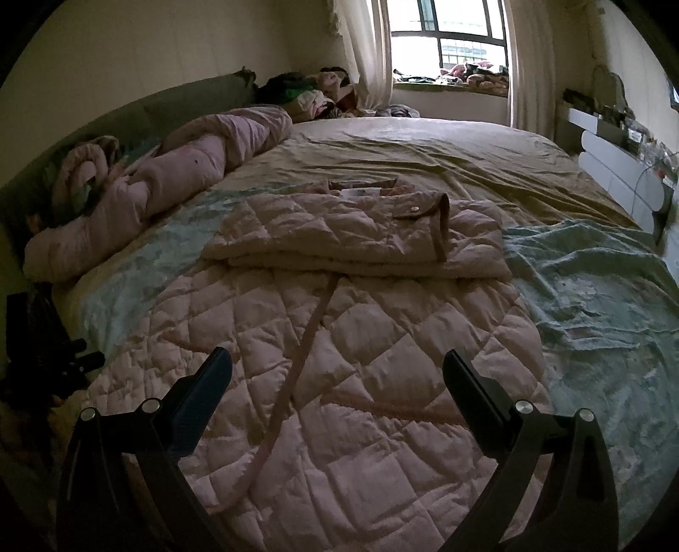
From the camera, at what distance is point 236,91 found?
154.4 cm

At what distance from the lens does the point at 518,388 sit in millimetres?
182

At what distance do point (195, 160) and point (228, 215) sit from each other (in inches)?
20.83

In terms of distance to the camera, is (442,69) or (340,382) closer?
(340,382)

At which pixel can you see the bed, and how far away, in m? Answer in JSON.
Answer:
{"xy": [425, 145], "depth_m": 0.841}

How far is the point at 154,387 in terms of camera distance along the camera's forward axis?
8.79 inches

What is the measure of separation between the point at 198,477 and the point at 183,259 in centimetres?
48.2

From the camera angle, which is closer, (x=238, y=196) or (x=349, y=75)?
(x=238, y=196)

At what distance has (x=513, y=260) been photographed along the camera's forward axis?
0.335 metres

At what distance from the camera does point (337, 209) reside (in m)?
0.395

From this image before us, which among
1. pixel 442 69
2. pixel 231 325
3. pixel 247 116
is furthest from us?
pixel 442 69

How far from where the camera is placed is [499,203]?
1.609 feet

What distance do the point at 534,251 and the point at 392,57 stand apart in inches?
98.92

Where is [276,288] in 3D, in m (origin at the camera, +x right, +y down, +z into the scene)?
(-0.086, 0.013, 0.351)

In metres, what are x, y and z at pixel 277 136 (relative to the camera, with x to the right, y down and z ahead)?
(-0.310, -0.727, 1.165)

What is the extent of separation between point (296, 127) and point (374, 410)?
182.0 cm

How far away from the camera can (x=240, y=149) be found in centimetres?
96.2

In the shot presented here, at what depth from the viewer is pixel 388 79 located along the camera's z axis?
1922mm
